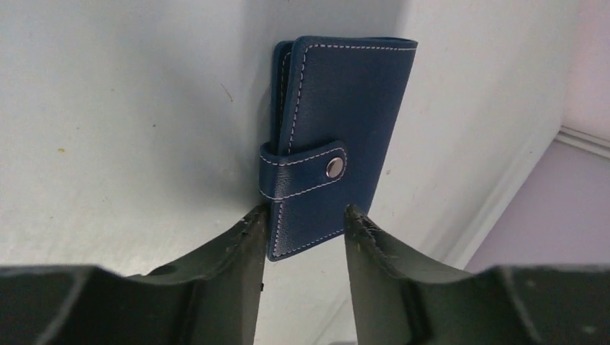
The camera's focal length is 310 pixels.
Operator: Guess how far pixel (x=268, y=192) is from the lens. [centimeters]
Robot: Close to 12.7 centimeters.
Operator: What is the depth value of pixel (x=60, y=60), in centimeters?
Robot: It's about 7.5 centimeters away.
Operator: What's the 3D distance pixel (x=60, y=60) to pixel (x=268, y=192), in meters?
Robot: That's roughly 0.077 meters.
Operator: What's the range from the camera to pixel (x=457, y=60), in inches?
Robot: Around 8.1 inches.
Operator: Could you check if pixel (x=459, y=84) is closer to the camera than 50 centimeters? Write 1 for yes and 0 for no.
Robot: 1
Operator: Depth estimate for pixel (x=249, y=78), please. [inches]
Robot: The depth is 4.4 inches.
